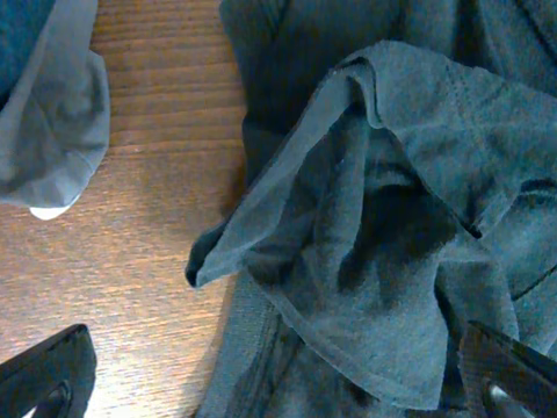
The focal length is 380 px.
**Question:** Please tell me the depth of the spot at (4, 201) as seen from the camera. Round it.
**Answer:** 12 centimetres

**Question:** Depth to the spot at (499, 305), please. Round it.
**Answer:** 16 centimetres

**Question:** Please report the distance between the lens and the spot at (246, 386). Round it.
**Answer:** 18 centimetres

